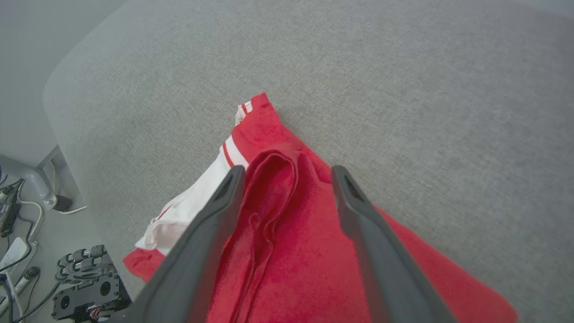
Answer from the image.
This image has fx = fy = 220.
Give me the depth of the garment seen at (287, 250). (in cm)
14.3 cm
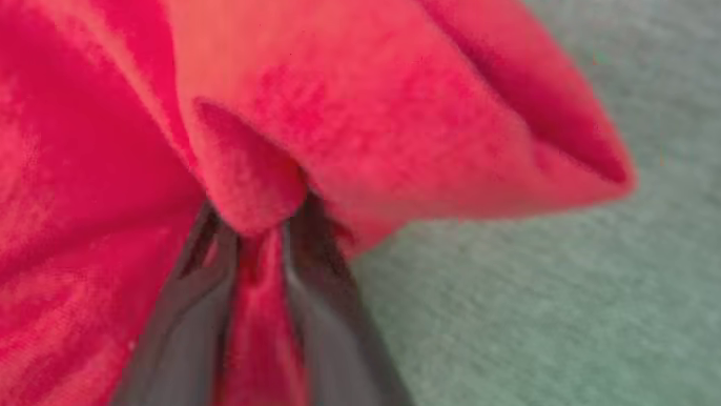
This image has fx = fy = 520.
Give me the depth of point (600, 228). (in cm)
8.9 cm
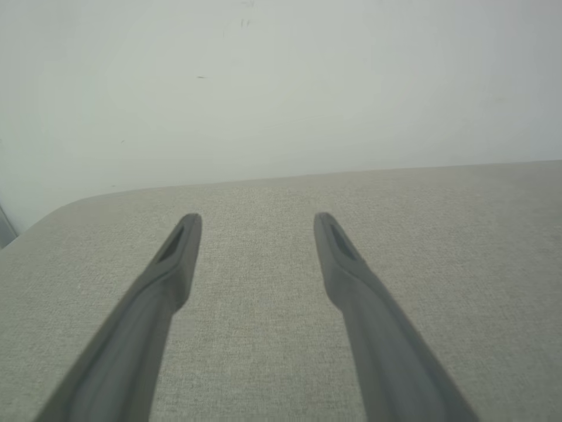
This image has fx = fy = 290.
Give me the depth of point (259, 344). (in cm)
22.6 cm
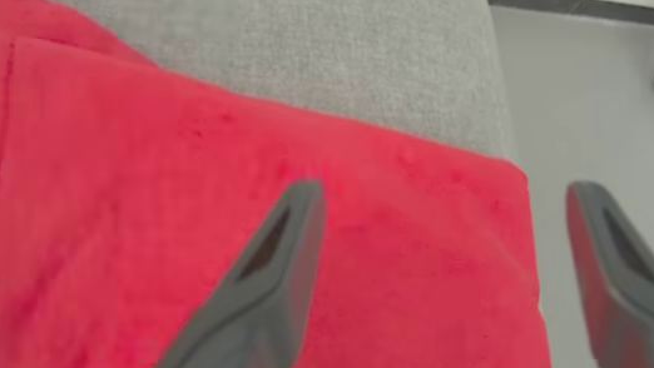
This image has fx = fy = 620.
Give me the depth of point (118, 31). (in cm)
23.4 cm
